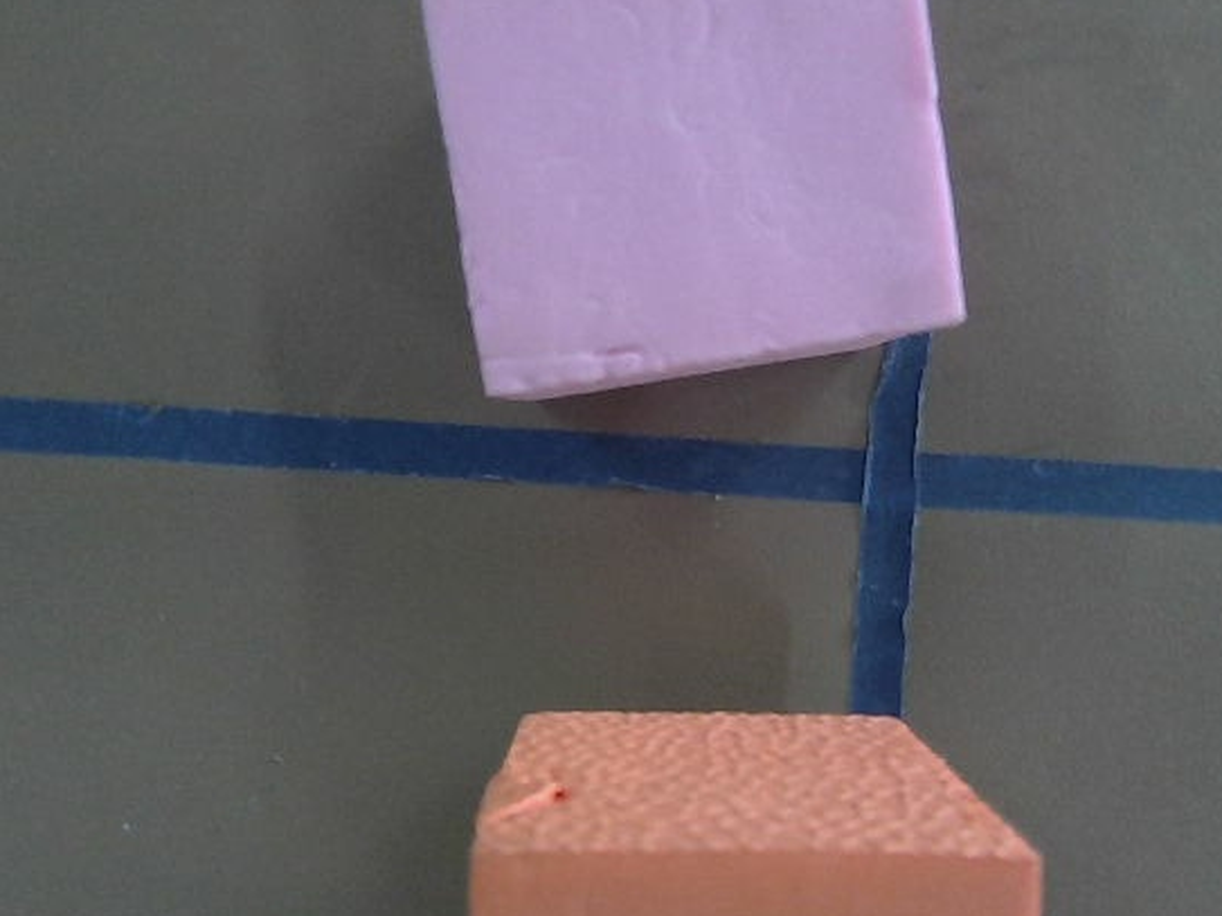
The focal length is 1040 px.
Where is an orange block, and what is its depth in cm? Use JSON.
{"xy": [667, 854], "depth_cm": 9.0}
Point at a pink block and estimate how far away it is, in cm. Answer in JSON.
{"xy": [692, 104], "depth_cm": 11.3}
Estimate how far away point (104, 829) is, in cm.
16.9
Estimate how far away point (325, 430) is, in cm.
16.6
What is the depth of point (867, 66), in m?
0.11
